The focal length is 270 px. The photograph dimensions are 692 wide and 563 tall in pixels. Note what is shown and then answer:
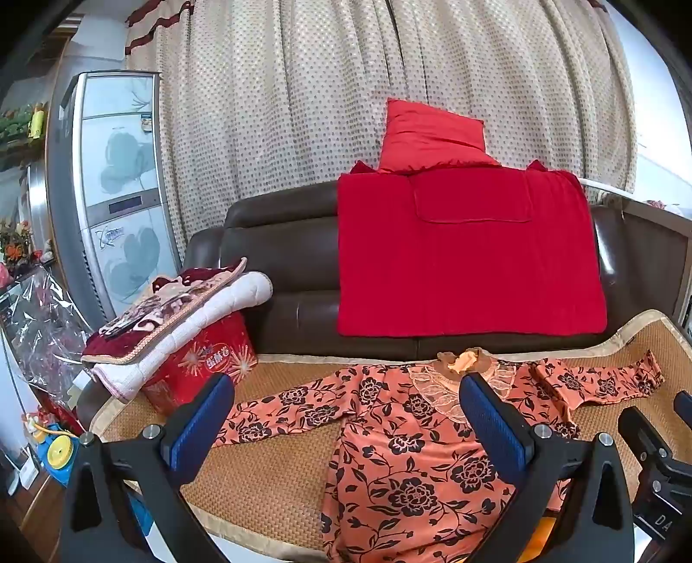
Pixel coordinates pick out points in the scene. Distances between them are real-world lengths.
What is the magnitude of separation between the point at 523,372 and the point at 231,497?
66.9 centimetres

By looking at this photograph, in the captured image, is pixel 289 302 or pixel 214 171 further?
pixel 214 171

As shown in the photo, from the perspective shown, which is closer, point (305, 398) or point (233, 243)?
point (305, 398)

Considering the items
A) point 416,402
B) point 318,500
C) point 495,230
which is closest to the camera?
point 318,500

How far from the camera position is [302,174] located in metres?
1.024

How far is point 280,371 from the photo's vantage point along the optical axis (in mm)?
677

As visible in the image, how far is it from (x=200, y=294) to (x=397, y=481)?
0.538 m

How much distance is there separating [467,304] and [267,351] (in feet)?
2.098

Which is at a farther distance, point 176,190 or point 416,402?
point 176,190

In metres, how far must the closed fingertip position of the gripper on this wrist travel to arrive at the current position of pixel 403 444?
0.382

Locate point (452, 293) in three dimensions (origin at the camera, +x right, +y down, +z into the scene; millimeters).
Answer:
(306, -9, 718)

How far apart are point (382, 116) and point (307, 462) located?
46.32 inches

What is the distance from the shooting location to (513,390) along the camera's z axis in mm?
468

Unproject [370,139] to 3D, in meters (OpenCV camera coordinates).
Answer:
(0.104, -0.630, 0.930)

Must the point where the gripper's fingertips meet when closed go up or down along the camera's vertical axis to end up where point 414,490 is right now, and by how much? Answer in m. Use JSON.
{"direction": "down", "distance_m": 0.271}

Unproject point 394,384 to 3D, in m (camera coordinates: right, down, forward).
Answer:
(0.112, 0.196, 0.570)

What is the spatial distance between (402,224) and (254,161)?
72.4cm

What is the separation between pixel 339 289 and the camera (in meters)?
0.818

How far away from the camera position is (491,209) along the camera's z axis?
0.713m

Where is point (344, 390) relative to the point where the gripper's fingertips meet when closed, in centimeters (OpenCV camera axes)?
(0.0, 17.3, 43.5)

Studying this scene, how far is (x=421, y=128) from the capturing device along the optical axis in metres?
0.842

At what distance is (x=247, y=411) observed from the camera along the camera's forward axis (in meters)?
0.538

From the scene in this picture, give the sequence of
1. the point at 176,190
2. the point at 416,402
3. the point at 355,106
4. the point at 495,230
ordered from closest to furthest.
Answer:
the point at 416,402 < the point at 495,230 < the point at 355,106 < the point at 176,190

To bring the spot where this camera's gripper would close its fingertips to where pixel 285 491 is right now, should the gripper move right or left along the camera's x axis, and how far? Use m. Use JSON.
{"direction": "left", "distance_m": 0.100}

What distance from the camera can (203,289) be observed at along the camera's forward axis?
0.556 metres

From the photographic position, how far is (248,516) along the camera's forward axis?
300 millimetres

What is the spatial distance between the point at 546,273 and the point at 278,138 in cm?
113.4
